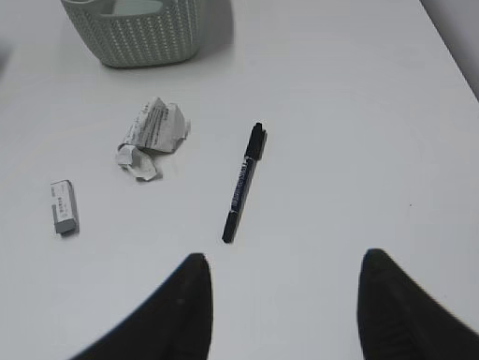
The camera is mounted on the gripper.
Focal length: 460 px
The planar move that aligns the end effector with the basket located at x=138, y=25 is 144 millimetres left and 32 millimetres up.
With respect to the gripper tips, the lateral displacement of the pen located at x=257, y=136 is 23 millimetres left.
The gripper's remaining advance to be level with the basket is 404 millimetres.
Only counting the approach direction, the pen is forward of the fingertip plane by 327 millimetres.
